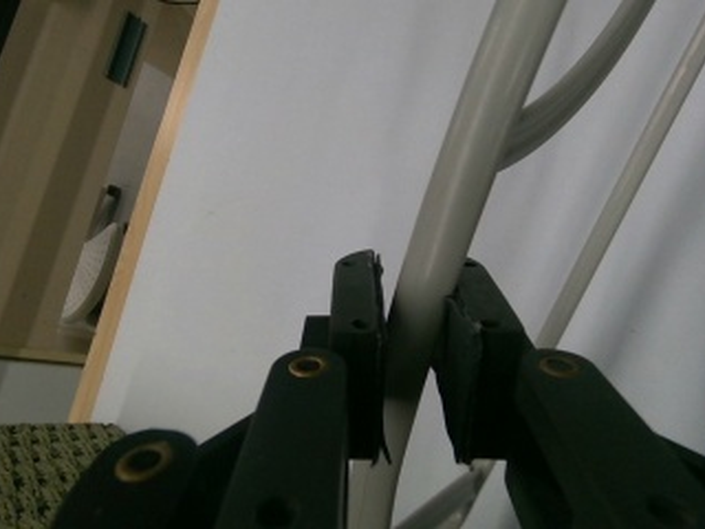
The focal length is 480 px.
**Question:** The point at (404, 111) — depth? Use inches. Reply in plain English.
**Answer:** It's about 10 inches away.

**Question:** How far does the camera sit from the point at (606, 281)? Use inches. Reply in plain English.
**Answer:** I'd say 7 inches.

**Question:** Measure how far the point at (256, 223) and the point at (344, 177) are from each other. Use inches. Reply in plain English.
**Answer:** I'd say 3 inches.

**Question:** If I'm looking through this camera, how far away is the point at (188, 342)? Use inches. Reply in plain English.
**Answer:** About 13 inches from the camera.

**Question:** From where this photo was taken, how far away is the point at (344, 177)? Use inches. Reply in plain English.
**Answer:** About 11 inches from the camera.

